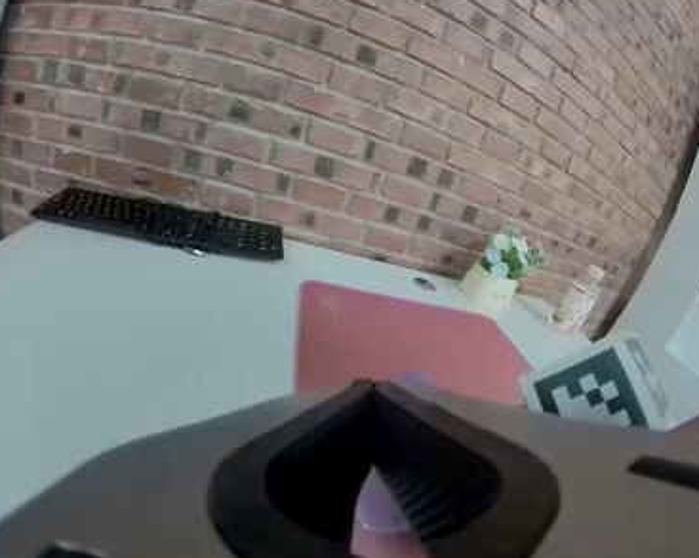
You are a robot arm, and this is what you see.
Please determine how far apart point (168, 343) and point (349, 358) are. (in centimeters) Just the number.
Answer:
20.5
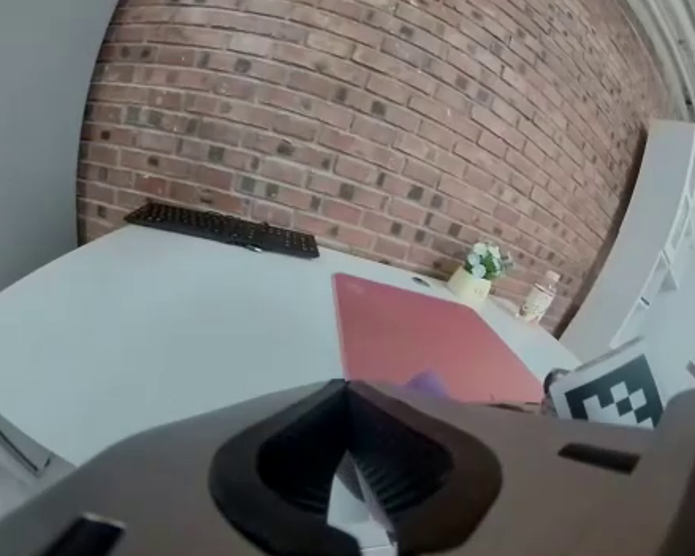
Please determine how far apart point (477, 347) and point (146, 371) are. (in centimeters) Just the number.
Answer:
51.3
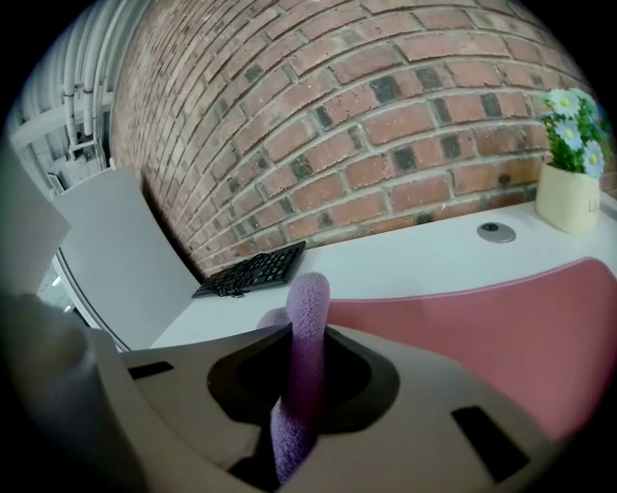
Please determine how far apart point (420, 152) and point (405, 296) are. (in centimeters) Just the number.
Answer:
22.3
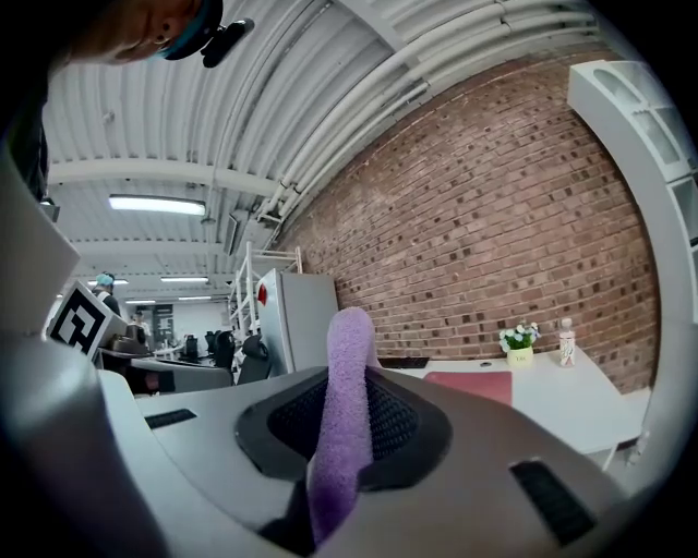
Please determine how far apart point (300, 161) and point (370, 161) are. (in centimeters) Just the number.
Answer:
62.4
